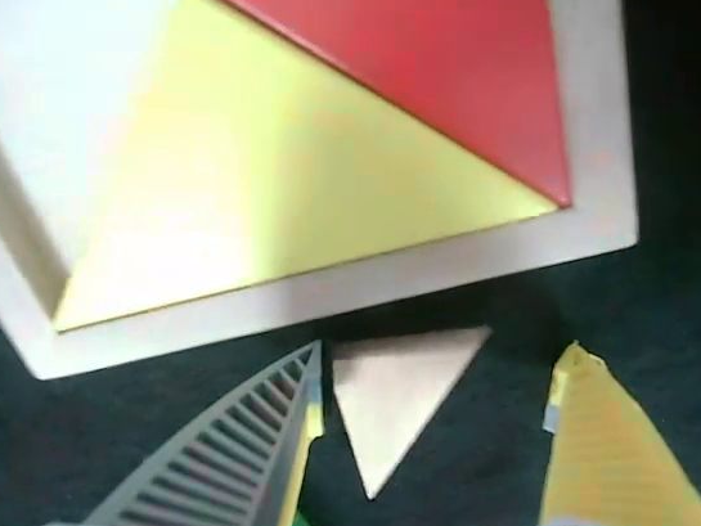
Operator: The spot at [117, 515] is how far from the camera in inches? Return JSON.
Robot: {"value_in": 3.1}
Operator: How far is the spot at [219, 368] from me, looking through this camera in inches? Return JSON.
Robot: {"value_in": 5.3}
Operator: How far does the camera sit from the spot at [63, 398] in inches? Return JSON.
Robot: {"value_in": 5.6}
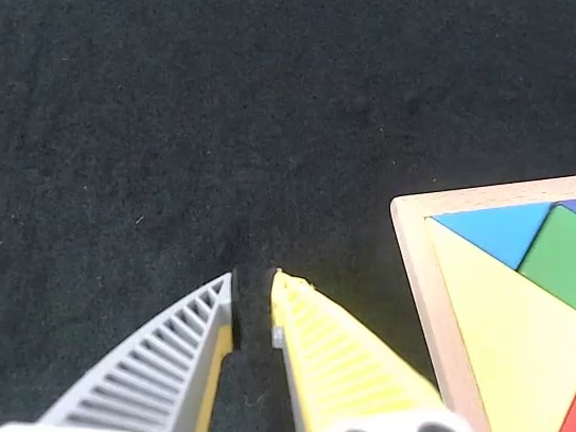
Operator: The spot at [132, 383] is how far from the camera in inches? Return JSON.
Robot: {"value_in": 3.4}
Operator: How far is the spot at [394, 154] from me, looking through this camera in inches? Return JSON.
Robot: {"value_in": 8.1}
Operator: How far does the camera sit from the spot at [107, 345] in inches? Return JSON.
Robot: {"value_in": 6.6}
